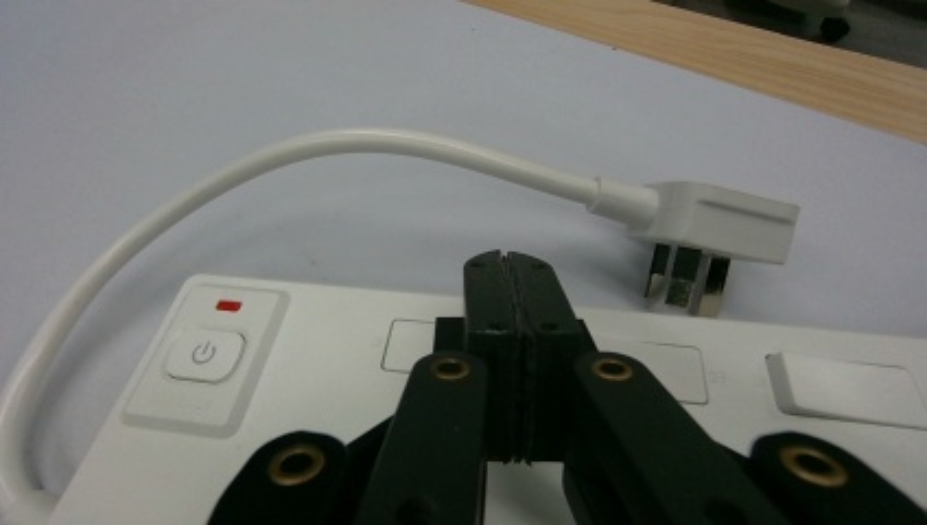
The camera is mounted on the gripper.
If a tool must reach the power button at (204, 355) from the side not facing the switch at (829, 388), is that left or right, from the camera's view?
Answer: left
Turn the picture a full 360 degrees. Is the switch now to the left or right of the power button at (204, 355)?
Answer: right
Turn this picture through a half turn: is the plug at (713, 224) then on the left or right of it?
Answer: left
Scanning the photo from top to bottom, do you reach the power button at (204, 355) before the plug?
Answer: no
Before grasping, the arm should get the plug into the image centre. Should the camera yaw right or left?
Answer: right
